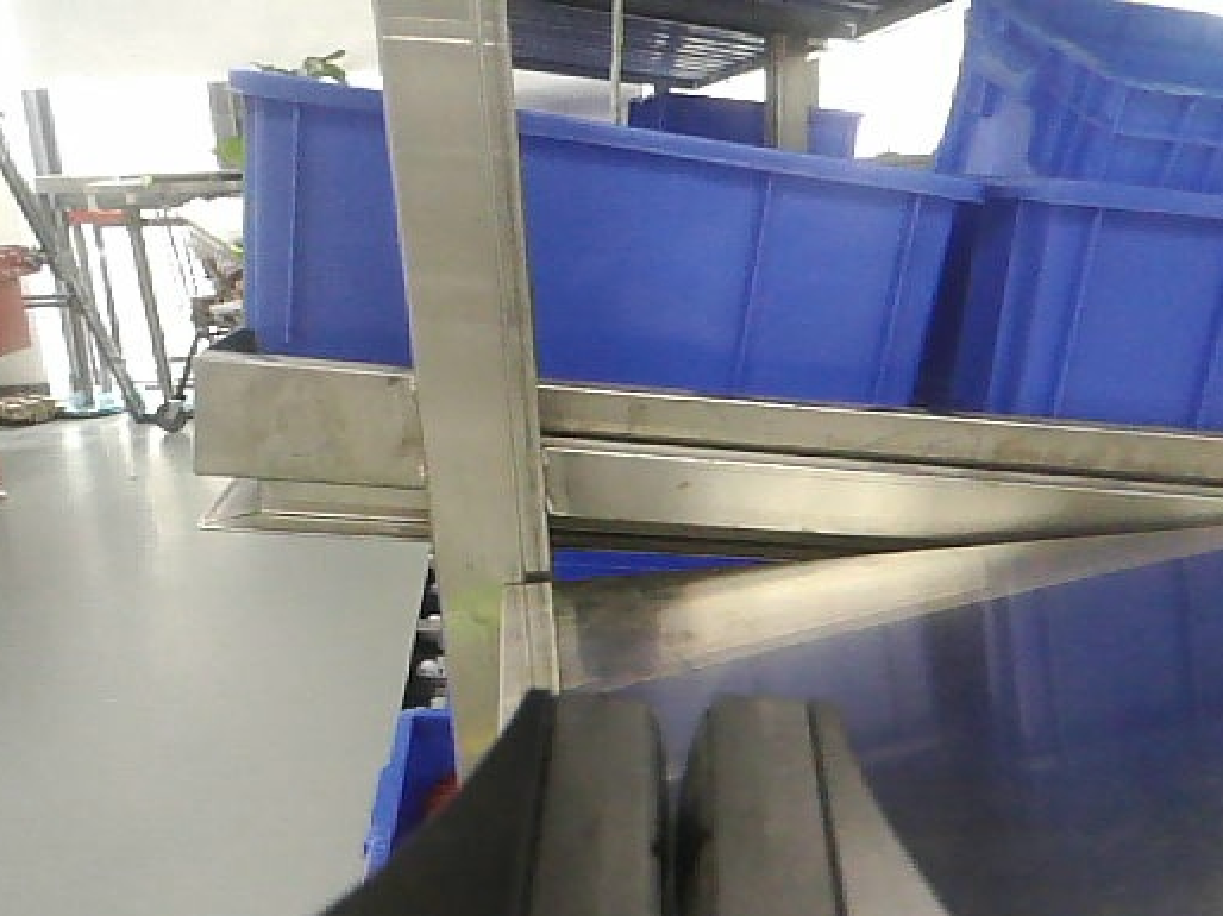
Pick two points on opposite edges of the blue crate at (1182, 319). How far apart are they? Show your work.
True span ~ 14.4 cm
Opposite edges: (1174, 427), (1193, 195)
Span in pixels = sqrt((1193 - 1174)**2 + (427 - 195)**2) = 233 px
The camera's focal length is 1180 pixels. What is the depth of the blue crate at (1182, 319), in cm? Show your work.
Distance from the camera = focal length * true span / span in pixels = 1180 * 14.4 / 233 = 72.9 cm
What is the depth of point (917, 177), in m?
0.743
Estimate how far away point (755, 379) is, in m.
0.772
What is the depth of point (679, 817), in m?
0.097
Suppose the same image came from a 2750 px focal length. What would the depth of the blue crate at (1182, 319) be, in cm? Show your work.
Distance from the camera = focal length * true span / span in pixels = 2750 * 14.4 / 233 = 170.0 cm
